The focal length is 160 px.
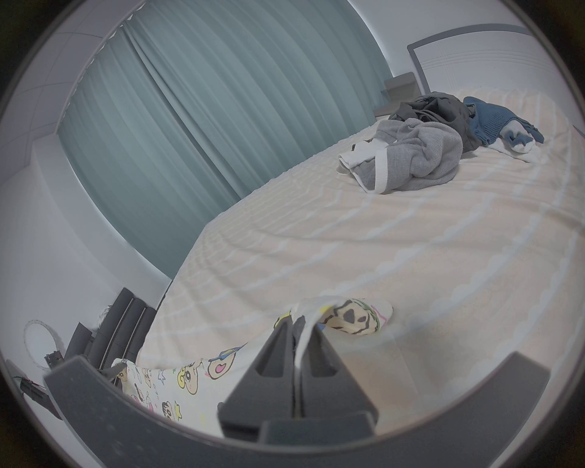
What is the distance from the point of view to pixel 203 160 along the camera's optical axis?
1088mm

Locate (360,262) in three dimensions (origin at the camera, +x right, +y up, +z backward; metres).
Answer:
(0.095, -0.040, -0.205)

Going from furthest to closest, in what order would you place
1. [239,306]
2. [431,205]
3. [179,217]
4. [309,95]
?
[179,217], [309,95], [239,306], [431,205]

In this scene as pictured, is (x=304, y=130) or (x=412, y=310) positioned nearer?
(x=412, y=310)

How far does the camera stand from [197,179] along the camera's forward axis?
1.164 metres

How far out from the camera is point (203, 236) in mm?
868

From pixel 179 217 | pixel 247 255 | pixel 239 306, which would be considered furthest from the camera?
pixel 179 217

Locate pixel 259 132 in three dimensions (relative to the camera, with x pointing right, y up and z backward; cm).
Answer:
(-24.2, 75.9, -104.0)

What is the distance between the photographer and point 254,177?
1229mm

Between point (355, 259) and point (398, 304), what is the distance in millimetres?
86

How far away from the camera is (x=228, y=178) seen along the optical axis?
1.167m

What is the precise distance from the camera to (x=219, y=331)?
242 mm

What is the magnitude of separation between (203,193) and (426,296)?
150.2 centimetres

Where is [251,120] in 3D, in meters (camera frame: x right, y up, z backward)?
(-0.299, 0.837, -0.984)

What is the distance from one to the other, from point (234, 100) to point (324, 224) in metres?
1.208

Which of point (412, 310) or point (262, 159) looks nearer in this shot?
point (412, 310)

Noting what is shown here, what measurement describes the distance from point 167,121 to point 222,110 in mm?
481

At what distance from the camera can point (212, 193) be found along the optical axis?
124.8 centimetres

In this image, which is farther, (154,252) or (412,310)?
(154,252)

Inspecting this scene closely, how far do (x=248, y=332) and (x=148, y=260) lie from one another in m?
2.231

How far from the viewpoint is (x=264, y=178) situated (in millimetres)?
1242

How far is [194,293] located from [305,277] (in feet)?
1.204

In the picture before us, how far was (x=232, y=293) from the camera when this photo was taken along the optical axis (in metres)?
0.306
